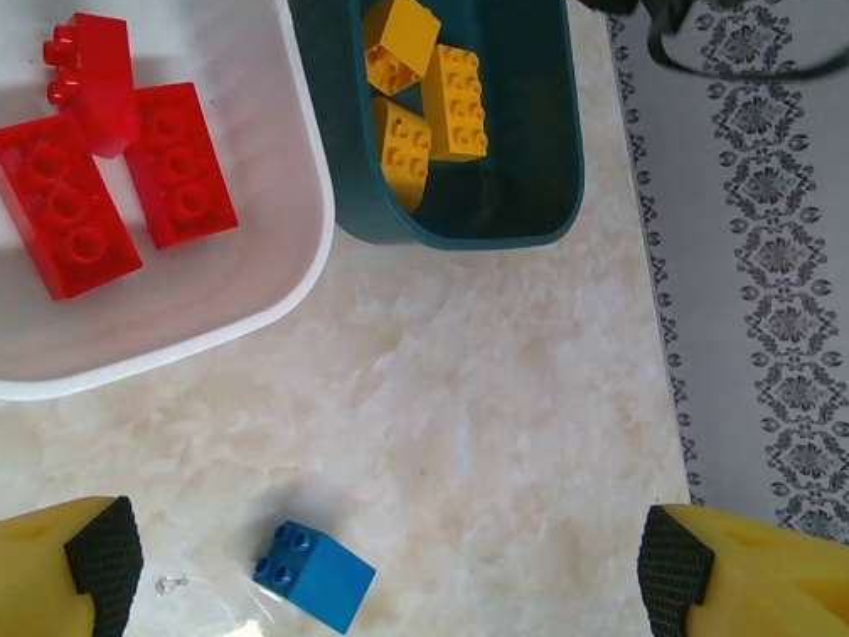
Input: Which way to the blue lego at (307, 568) from the tool tip, left or right? Reply in plain English.
Output: Left.
Input: How distant is the red lego at (46, 176) from the gripper fingertips? A rough figure will do. Reply in plain English.
Output: Looks like 206 mm.
Input: wrist cam says up or down from the gripper's centerline for the blue lego at (307, 568)? Reply in plain English.
Output: Go down.
Input: In the direction the fingers point, how far is the blue lego at (307, 568) ahead of the jaws? A rough figure will do. Reply in plain English.
Output: Estimated 137 mm.
